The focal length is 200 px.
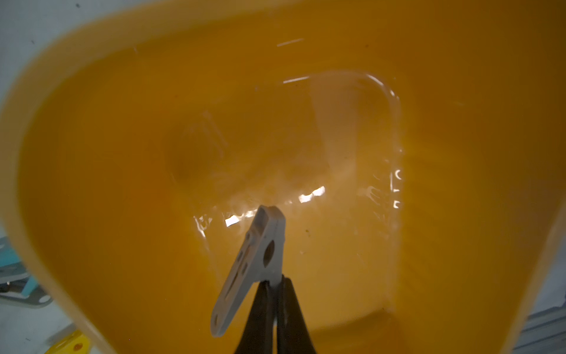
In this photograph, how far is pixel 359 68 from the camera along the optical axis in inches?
4.16

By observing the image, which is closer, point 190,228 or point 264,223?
point 264,223

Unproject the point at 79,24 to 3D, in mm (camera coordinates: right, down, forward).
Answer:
(-81, -58, 81)

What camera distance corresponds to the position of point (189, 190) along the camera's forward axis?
0.123 meters

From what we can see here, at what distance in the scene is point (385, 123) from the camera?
0.118 meters

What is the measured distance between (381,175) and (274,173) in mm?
70

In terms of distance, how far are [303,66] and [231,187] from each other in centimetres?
7.6

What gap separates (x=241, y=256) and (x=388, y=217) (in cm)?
11.3

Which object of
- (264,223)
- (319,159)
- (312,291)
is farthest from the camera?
(312,291)

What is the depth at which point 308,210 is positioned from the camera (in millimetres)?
135

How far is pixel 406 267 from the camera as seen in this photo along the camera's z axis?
0.507 ft

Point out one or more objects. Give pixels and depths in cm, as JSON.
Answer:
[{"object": "grey clothespin", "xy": [256, 260], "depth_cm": 7.4}]

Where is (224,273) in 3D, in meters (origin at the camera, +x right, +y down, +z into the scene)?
(-0.039, 0.066, 0.148)

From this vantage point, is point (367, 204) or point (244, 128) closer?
point (244, 128)

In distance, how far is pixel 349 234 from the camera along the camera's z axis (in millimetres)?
145

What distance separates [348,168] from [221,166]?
0.079 meters

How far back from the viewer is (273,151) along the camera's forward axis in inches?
4.66

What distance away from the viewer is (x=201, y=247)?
0.136 m
